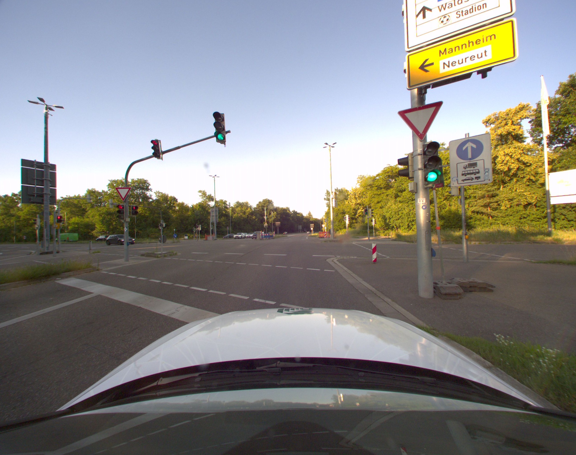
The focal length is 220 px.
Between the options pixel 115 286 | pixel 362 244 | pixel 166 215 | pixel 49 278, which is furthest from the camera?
pixel 166 215

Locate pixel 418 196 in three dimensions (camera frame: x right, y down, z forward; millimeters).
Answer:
(2728, -625, 4660)

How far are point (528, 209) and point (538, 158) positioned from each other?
7404 millimetres

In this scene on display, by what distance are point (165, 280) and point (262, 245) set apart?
13279 millimetres

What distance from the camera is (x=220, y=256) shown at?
12.8 metres

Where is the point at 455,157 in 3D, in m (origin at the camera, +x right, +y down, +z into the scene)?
(3.20, -1.33, 4.21)

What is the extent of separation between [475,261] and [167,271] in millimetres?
11993

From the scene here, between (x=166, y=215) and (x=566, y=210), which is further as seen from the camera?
(x=166, y=215)

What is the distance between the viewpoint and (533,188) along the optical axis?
30544 mm

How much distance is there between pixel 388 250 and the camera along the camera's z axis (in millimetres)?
12974

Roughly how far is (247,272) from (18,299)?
18.4 feet

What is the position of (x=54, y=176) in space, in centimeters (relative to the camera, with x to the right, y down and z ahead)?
(-2401, -494, 2174)

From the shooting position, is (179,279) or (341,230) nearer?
(179,279)

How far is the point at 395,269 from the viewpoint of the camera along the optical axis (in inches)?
290

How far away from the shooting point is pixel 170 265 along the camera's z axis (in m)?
9.85

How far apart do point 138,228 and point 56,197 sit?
44.6 meters

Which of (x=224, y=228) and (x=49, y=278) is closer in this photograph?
(x=49, y=278)

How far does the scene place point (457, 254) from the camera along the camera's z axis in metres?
10.3

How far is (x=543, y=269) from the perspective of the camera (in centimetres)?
645

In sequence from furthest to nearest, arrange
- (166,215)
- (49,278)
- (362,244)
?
(166,215) → (362,244) → (49,278)

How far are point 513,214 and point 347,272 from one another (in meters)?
39.1

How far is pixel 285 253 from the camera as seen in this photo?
43.7 feet

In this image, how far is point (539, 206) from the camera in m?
29.6
